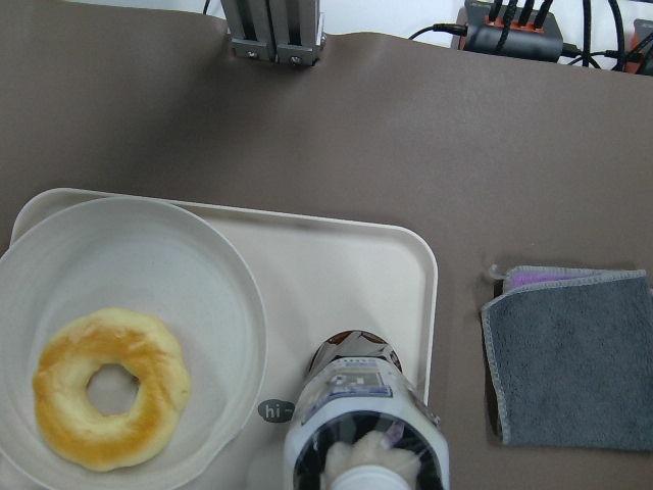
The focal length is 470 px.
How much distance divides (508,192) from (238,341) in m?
0.23

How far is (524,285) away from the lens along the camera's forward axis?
347 mm

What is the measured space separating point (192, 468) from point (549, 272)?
293 millimetres

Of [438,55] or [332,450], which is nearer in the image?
[332,450]

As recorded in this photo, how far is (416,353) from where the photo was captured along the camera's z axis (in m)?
0.35

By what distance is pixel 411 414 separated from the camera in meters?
0.19

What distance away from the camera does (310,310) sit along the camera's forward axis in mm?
351

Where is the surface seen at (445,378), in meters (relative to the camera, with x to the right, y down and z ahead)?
(0.087, 0.099, 0.348)

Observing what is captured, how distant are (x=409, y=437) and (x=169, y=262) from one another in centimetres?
22.9

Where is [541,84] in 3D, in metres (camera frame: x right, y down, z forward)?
(0.172, -0.128, 0.379)

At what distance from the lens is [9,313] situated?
0.33 m

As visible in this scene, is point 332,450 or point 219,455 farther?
point 219,455

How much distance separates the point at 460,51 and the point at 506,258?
17.1cm

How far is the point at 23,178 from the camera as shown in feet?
1.18

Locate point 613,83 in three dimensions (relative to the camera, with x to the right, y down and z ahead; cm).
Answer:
(23.1, -13.0, 38.1)

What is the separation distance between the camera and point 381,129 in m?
0.37

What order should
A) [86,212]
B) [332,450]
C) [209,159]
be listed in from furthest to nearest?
[209,159] > [86,212] > [332,450]

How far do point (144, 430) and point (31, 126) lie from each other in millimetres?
246

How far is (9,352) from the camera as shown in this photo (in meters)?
0.33

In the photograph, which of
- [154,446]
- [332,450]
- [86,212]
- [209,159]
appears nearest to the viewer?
[332,450]

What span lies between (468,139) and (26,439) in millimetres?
389

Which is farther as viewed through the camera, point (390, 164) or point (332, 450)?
point (390, 164)

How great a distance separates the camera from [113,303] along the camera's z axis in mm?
346
